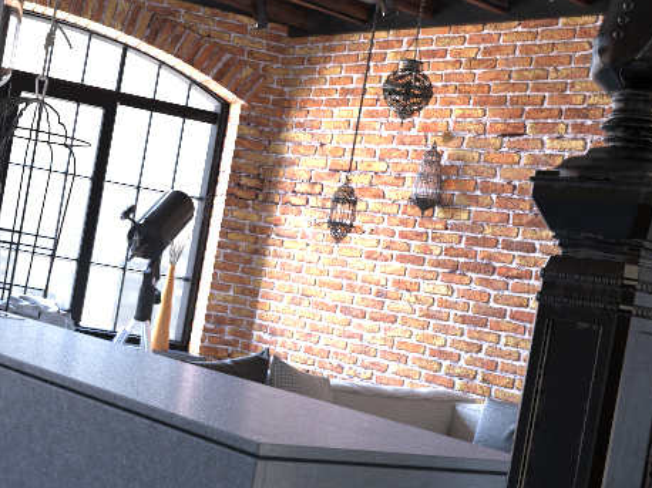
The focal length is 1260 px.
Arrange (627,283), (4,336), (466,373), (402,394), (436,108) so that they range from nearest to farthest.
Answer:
(627,283)
(4,336)
(402,394)
(466,373)
(436,108)

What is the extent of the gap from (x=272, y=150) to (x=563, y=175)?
624 cm

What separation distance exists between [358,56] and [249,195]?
112 centimetres

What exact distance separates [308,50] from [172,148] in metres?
37.9

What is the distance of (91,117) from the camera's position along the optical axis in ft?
147

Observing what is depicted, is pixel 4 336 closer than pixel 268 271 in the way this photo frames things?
Yes

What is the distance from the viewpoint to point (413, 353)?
6.78m

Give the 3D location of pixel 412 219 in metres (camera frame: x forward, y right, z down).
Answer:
(6.93, 0.46, -0.13)

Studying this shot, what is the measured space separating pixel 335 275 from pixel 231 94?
1368 millimetres

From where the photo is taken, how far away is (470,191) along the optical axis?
6.66 m

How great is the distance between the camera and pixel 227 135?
8.00 m

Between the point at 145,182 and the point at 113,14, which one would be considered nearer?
the point at 113,14

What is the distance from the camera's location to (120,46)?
25.6 ft

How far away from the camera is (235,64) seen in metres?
7.79

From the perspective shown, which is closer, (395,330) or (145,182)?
(395,330)

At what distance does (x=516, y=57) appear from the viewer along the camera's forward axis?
21.6 feet

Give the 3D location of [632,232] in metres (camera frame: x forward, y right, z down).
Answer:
(1.66, 0.39, -0.01)

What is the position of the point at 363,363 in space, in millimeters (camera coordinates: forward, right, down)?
(7032, 204, 661)

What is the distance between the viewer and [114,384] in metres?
2.10

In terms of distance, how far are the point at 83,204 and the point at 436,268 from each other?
39.0 m

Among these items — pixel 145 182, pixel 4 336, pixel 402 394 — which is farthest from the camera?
pixel 145 182

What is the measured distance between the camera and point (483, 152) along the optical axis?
21.8ft

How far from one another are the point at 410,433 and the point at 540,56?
453cm
